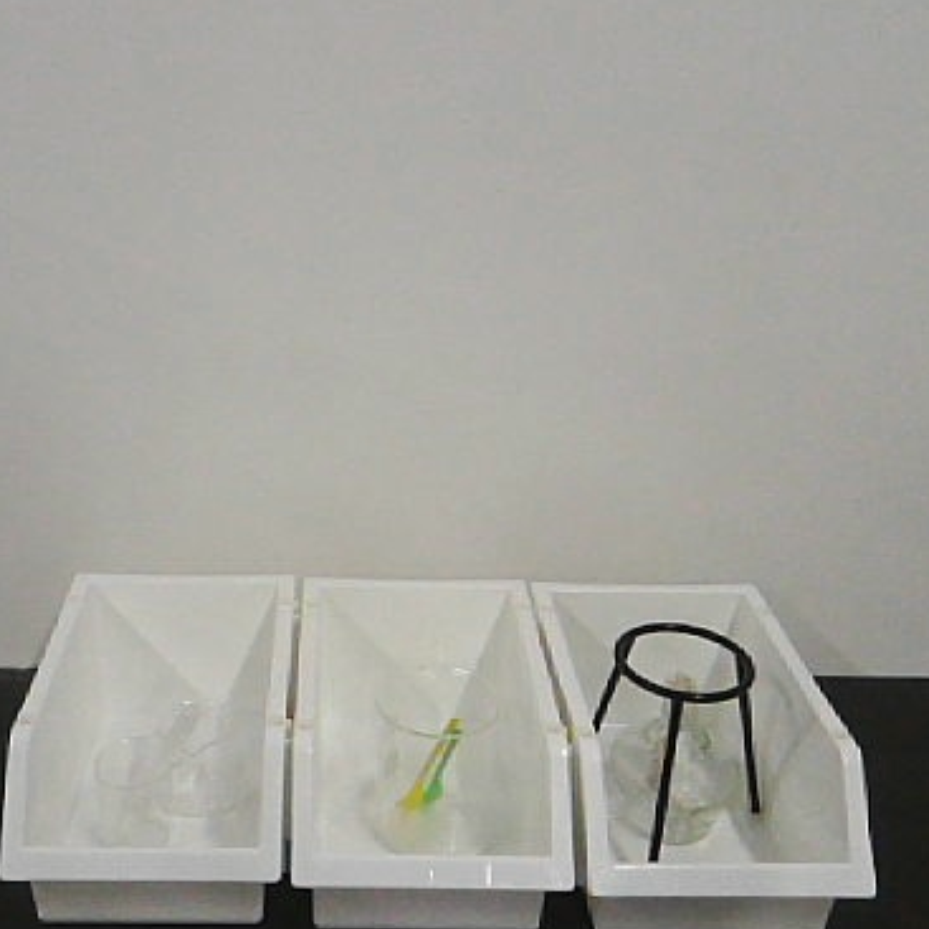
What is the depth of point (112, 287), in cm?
84.1
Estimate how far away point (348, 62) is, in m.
0.782
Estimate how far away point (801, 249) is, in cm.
83.0
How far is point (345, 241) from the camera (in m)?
0.829
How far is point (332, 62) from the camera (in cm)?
78.1
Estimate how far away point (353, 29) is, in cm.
77.2
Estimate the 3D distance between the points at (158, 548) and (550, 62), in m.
0.431
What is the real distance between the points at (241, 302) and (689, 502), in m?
0.351
